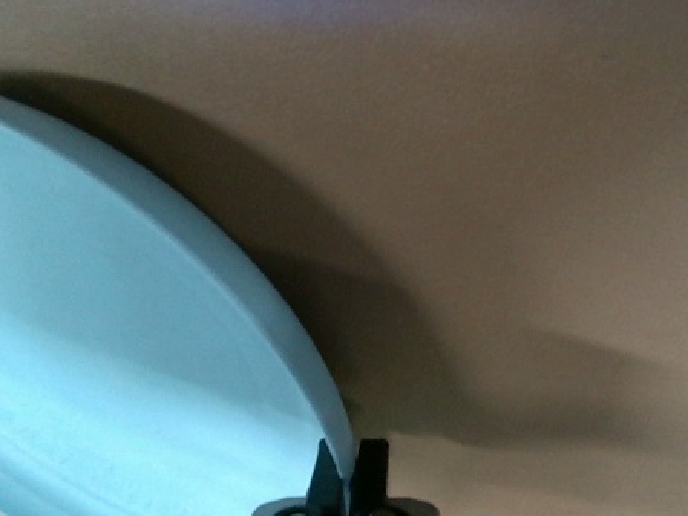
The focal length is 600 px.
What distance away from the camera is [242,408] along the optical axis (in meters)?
0.180

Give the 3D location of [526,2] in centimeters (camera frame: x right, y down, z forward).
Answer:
(2.9, -4.1, 9.1)

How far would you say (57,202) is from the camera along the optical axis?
0.518 feet

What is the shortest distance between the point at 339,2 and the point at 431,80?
0.069ft

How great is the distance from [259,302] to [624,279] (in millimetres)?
75

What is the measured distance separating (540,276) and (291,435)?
93 millimetres

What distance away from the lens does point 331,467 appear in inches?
5.56

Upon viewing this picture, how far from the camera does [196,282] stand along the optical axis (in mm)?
156

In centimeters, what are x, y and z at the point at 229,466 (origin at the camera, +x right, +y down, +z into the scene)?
(-3.8, 6.9, 20.0)

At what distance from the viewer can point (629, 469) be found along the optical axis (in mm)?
142

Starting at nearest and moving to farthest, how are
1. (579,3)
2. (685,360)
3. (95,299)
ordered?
1. (579,3)
2. (685,360)
3. (95,299)

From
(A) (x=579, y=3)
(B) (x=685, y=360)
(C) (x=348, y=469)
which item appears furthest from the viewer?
(C) (x=348, y=469)

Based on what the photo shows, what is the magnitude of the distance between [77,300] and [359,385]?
0.087 meters

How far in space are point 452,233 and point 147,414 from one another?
131 mm

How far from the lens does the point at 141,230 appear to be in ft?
0.499

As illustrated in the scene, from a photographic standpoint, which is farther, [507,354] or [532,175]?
[507,354]

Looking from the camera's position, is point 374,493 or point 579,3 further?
point 374,493

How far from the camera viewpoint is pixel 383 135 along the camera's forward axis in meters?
0.116

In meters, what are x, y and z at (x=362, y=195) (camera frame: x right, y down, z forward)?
(0.004, -0.013, 0.126)

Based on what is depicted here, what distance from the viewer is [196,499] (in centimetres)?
21.5

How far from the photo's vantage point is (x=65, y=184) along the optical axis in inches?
6.01
